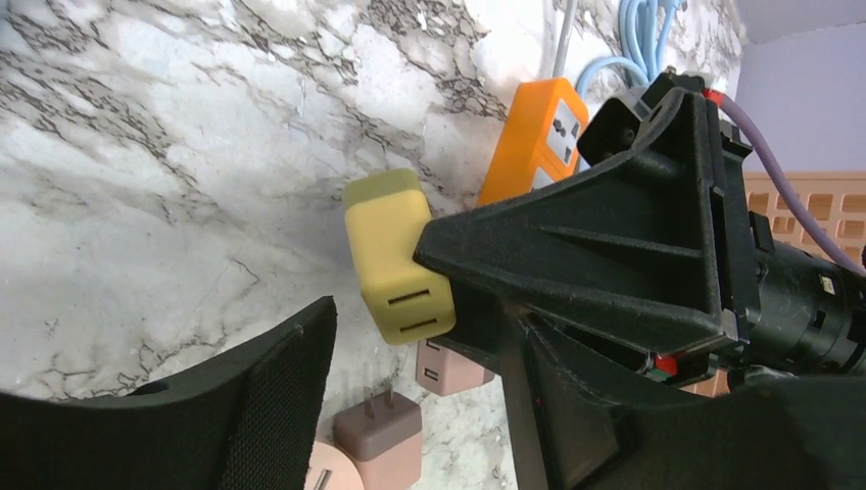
In the photo, the yellow plug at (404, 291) appears, relative to the orange power strip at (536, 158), more to the left.
Compared with the orange power strip, the yellow plug is, in distance from the camera, closer.
